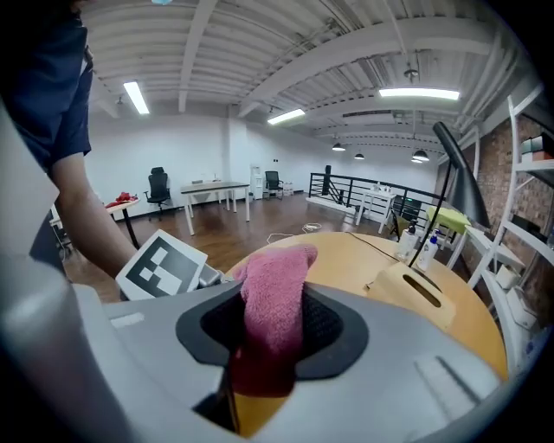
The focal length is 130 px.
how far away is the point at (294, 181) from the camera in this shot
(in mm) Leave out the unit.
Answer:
4824
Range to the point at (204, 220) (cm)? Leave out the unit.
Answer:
255.2
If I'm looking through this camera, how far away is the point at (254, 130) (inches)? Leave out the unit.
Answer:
136.0
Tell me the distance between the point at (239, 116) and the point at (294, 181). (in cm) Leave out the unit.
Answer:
287.7
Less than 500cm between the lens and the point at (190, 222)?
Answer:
yes
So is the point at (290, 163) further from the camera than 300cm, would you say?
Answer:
yes
